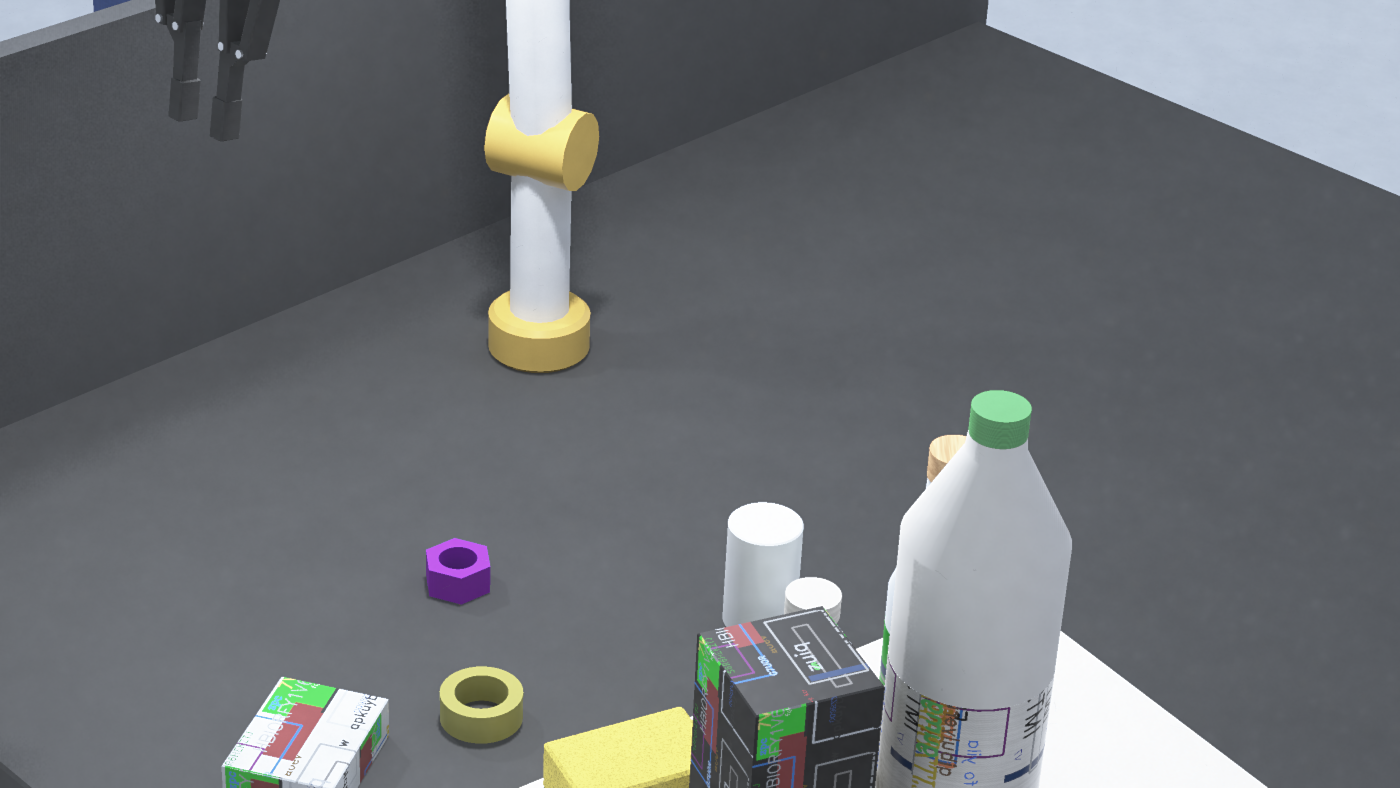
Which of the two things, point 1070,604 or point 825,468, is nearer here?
point 1070,604

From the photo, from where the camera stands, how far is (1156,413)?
198.4 cm

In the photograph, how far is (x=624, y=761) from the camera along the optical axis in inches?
61.77

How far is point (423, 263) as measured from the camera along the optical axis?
2122mm

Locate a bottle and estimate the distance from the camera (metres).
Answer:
[976, 615], 1.404 metres

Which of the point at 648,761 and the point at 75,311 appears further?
the point at 75,311

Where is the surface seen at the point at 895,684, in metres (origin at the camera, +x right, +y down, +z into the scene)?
(0.102, 0.152, 1.460)

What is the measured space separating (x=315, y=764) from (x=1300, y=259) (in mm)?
974

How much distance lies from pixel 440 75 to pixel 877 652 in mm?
605

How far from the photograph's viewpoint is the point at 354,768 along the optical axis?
62.43 inches

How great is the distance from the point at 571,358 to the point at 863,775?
25.62 inches

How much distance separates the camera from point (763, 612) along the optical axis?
1722 mm

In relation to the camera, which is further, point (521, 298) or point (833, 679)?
point (521, 298)

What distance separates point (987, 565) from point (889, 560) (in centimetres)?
42.3

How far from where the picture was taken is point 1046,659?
143.8 centimetres

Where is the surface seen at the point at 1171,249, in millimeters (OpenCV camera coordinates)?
(370, -113, 2193)

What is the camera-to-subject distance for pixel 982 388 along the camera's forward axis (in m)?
2.002

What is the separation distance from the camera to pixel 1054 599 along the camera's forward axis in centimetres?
141.8
